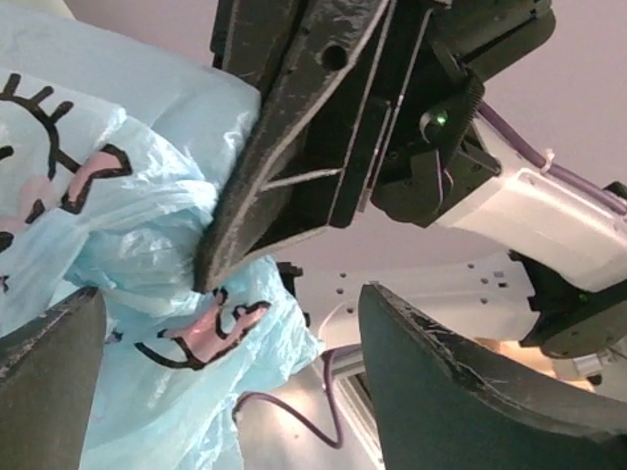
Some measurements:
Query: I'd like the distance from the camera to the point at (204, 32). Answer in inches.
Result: 27.5 in.
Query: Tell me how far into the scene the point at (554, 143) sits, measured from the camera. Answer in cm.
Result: 69.3 cm.
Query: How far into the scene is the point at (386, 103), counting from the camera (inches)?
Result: 8.1 in.
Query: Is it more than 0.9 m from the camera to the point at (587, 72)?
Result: No.
